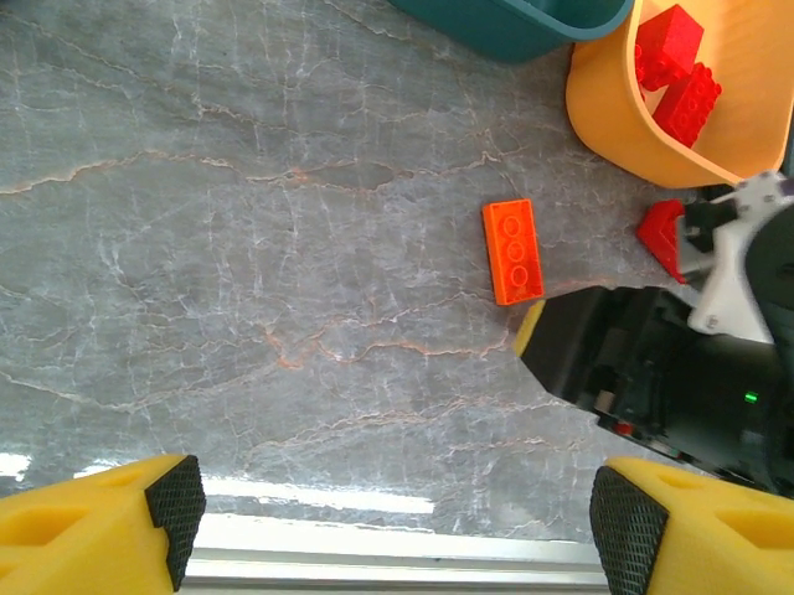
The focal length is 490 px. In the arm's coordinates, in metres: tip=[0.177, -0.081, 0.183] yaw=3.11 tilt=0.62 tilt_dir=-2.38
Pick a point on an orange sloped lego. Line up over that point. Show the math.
Orange sloped lego: at (516, 275)
Spot straight below the gripper: (249, 359)
Offset right in the picture ≈ 0.168 m
Offset up in the picture ≈ 0.042 m
Picture right, in the arm's axes = (cos(yaw), sin(yaw)) = (cos(3.11), sin(3.11)) = (-1.000, 0.032)
Picture up, in the arm's axes = (-sin(yaw), cos(yaw)) = (-0.032, -1.000)
Move = offset right × picture right + offset up × picture up = 0.168 × (-1.000, 0.032) + 0.042 × (-0.032, -1.000) = (-0.169, -0.037) m
New position = tip + move = (0.177, -0.081) + (-0.169, -0.037) = (0.008, -0.118) m
Distance to move = √((-0.169)² + (-0.037)²) = 0.173 m
Lined up before moving (within 0.02 m)? 0.173 ≥ 0.02, so no
